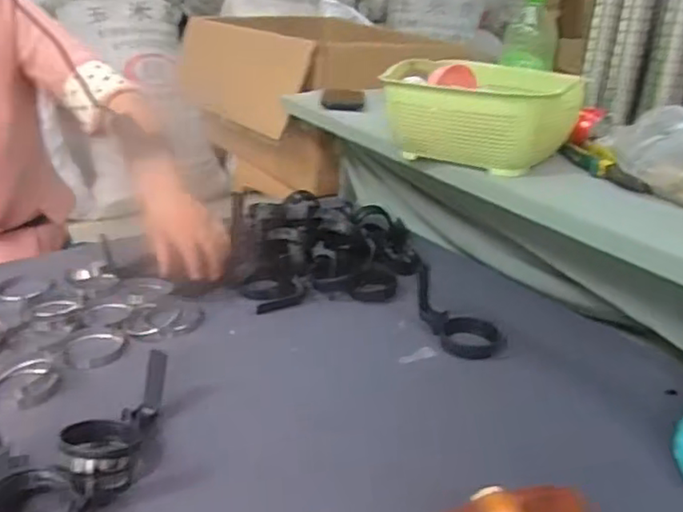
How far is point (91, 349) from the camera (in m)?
0.740
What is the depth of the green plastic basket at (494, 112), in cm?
83.7
